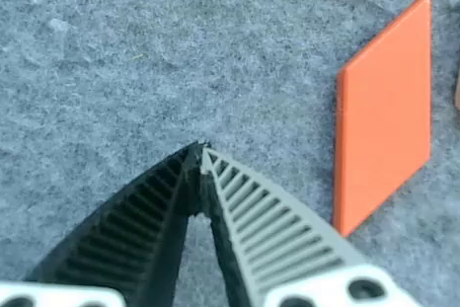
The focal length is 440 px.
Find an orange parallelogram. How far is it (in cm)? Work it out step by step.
Pixel: (382, 125)
Edges: (337, 113), (429, 116)
Apparent size = √((429 − 337)² + (116 − 113)²) = 92 px
Physical size ≈ 2.6 cm
Depth = focal length × physical size ÷ apparent size = 440 × 2.6 ÷ 92 = 12.4 cm
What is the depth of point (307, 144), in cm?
13.5
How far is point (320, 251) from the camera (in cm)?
8.6
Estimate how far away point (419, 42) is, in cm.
12.9
